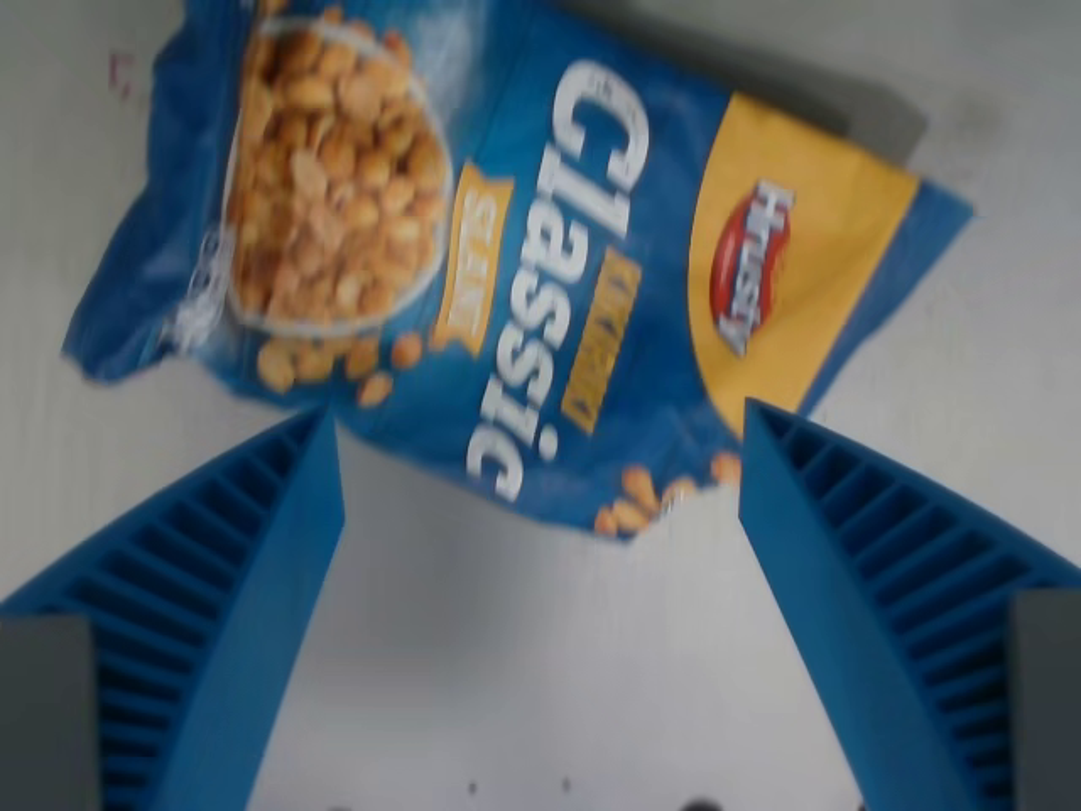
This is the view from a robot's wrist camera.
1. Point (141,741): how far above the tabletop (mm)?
234
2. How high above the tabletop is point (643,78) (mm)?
17
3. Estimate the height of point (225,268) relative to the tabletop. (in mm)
35
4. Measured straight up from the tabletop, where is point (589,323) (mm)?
19
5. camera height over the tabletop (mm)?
309
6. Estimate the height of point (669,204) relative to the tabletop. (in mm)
22
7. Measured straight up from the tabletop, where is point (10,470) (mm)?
0
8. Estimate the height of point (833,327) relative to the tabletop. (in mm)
36
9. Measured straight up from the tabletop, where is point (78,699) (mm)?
236
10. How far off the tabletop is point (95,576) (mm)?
219
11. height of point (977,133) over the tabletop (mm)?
0
